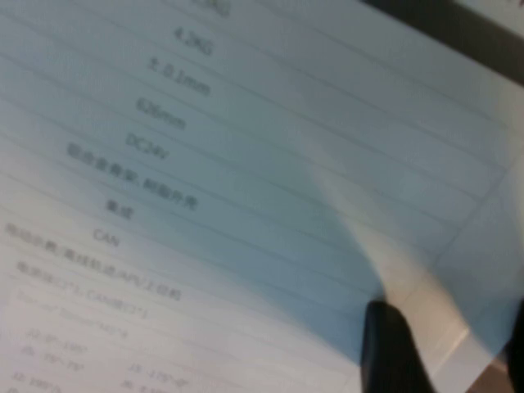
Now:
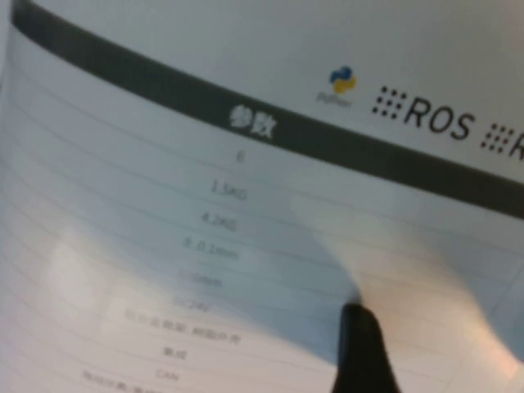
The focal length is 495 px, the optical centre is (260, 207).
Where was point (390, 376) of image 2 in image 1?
on the gripper
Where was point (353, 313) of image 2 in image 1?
on the gripper
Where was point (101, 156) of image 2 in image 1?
out of view
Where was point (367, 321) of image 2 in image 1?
on the gripper
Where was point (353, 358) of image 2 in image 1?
on the gripper
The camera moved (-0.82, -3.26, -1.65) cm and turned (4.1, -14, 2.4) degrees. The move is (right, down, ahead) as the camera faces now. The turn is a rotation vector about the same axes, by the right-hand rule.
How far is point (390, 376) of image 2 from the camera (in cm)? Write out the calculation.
Same point in image 1: it moves with the camera, so can't triangulate
Depth ≈ 8.6 cm
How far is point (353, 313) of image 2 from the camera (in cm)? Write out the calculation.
Same point in image 1: it moves with the camera, so can't triangulate
Depth ≈ 10.9 cm
